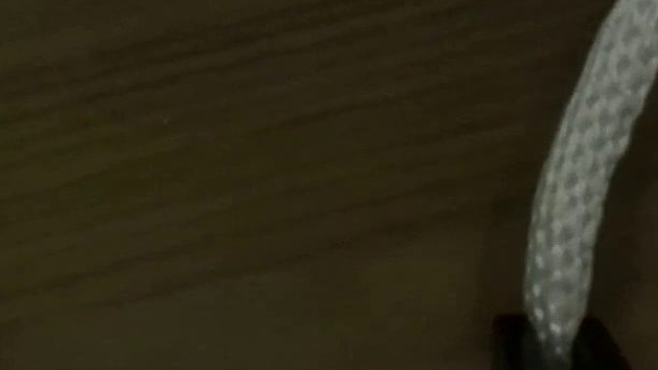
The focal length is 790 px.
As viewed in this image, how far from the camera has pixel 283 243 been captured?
0.184 metres

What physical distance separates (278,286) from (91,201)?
0.046 metres

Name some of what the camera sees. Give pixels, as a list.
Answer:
- white rope (592, 138)

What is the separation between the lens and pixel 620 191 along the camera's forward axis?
0.570ft

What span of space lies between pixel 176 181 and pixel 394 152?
0.162 ft

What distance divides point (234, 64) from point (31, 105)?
0.046 m

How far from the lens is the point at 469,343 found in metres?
0.184

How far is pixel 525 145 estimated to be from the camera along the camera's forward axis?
17.4 cm

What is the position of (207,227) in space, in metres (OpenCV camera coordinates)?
(-0.027, 0.010, 0.185)

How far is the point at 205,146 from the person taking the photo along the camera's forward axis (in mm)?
181

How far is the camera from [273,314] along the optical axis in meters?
0.187

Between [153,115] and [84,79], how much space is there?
0.016 metres

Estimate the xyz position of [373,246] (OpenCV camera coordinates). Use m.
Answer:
(0.010, 0.014, 0.182)

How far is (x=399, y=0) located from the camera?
0.562 feet

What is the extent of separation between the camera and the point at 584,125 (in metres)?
0.150
